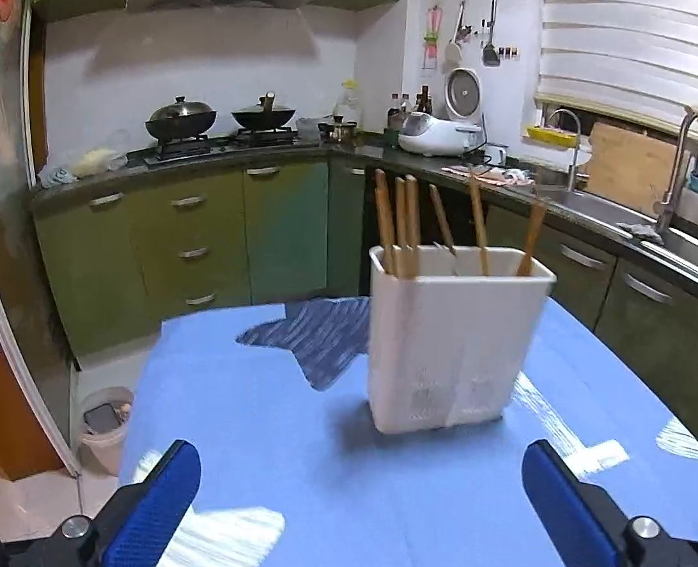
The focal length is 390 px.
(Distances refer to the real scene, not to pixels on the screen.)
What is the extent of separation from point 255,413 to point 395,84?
1959 millimetres

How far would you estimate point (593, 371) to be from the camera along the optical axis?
1.393 feet

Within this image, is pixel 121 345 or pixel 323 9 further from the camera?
pixel 323 9

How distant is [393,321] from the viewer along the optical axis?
282mm

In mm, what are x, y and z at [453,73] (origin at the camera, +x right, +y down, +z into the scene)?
(451, -956, 1542)

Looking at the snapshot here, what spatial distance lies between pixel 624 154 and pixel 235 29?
186.0 centimetres

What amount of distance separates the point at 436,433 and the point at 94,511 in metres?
1.131

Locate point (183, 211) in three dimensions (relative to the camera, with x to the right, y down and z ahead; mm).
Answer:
(-652, -298, 1454)

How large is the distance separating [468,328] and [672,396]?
74.0 cm

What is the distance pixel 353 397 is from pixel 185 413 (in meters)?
0.173

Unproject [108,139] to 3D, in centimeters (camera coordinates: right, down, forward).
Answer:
(-107.8, -69.0, 146.0)

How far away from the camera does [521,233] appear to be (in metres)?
0.959

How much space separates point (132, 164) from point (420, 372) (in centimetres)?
161.9

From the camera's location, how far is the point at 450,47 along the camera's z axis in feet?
5.284

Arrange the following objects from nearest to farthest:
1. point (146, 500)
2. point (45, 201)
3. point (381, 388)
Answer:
point (146, 500)
point (381, 388)
point (45, 201)

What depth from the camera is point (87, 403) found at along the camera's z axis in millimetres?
1039

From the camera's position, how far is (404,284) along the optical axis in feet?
0.870

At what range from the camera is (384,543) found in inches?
9.37

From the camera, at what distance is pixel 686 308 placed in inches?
23.25

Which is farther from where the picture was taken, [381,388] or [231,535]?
[381,388]

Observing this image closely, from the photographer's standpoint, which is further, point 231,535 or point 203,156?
point 203,156

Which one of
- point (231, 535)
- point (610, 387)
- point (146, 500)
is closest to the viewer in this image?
point (146, 500)

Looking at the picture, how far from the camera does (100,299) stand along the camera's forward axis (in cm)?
138.1
